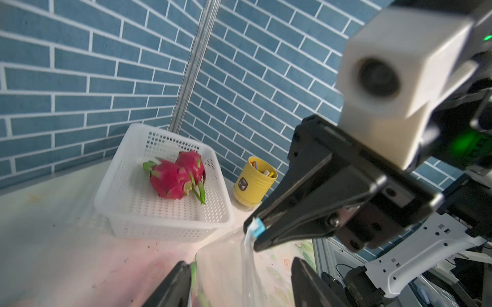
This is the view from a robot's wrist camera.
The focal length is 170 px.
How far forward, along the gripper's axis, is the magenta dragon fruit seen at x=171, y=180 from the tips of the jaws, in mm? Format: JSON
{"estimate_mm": 299}
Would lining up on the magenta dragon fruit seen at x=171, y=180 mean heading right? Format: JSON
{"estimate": false}
